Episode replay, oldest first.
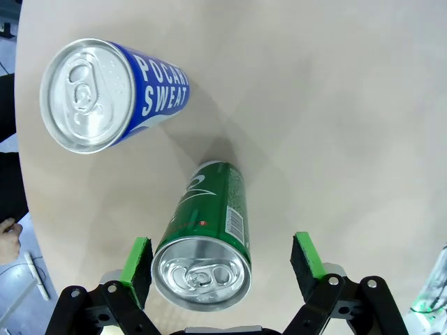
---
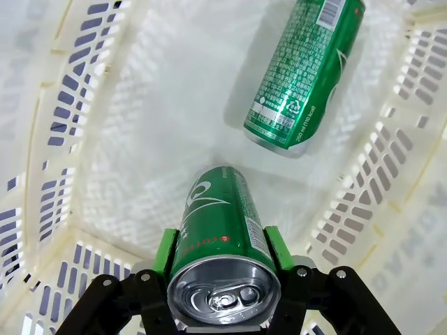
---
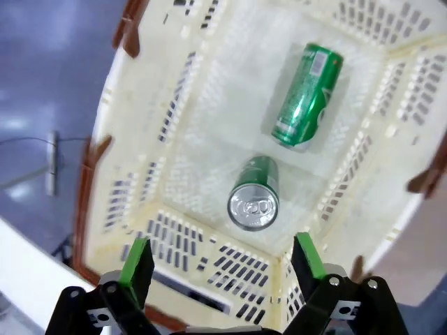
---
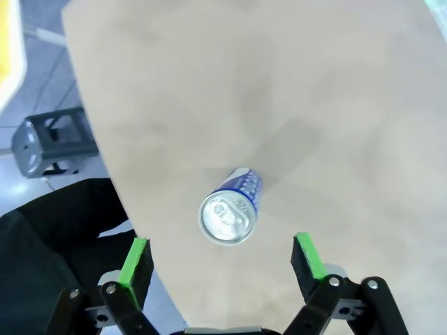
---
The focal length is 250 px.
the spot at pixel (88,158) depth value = 137.4 cm
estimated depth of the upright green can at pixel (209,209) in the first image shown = 13.8 cm
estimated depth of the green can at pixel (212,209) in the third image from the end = 13.7 cm
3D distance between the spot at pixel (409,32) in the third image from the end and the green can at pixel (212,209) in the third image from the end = 24.5 cm
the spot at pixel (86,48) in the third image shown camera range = 123.8 cm
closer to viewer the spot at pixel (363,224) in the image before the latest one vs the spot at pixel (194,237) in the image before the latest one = the spot at pixel (363,224) in the image before the latest one
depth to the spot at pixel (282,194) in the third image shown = 36.6 cm
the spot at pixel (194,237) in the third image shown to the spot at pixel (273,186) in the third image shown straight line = 17.4 cm
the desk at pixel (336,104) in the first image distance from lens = 21.4 cm
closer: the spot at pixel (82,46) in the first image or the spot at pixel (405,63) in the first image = the spot at pixel (82,46) in the first image
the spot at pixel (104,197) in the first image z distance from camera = 25.4 cm
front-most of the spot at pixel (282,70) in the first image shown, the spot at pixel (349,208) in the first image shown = the spot at pixel (282,70) in the first image shown
